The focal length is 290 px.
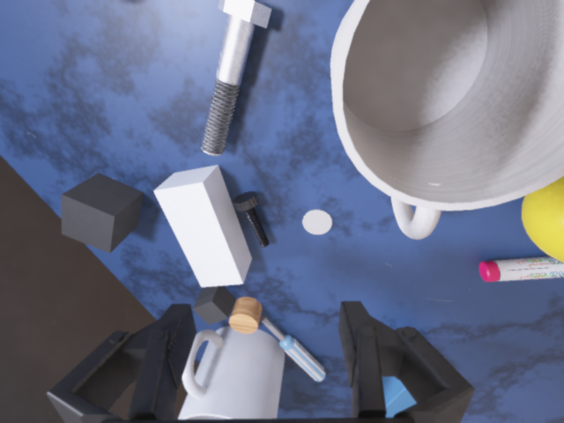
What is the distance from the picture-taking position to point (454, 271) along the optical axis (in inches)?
9.61

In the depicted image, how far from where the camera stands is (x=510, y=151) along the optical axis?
0.117m

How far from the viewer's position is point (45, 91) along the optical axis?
0.212 meters

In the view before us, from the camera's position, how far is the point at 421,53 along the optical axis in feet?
0.542

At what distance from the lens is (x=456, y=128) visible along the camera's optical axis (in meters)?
0.159

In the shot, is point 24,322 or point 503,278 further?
point 24,322

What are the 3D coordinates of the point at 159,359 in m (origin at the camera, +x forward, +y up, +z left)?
(0.096, -0.049, 0.041)

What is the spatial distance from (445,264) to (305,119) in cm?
16.8

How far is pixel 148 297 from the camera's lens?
12.50 inches

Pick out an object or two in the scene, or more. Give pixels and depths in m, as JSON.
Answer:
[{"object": "cylinder", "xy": [246, 315], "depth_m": 0.277}, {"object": "coin", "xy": [317, 221], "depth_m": 0.235}, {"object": "bolt", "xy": [248, 205], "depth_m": 0.218}, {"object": "mug", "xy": [451, 101], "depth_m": 0.176}, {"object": "block", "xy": [205, 225], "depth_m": 0.213}, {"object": "cube", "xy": [214, 304], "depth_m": 0.269}]

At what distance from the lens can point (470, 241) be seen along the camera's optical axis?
0.747 feet

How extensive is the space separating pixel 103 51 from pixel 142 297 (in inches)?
9.49

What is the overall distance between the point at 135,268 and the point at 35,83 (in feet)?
0.581

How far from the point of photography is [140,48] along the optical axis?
188mm

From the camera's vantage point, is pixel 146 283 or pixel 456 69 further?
pixel 146 283

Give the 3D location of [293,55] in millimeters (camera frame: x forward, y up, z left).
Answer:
(178, 96, -7)

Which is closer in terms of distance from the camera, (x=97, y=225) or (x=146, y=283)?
(x=97, y=225)

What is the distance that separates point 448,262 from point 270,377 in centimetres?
20.2
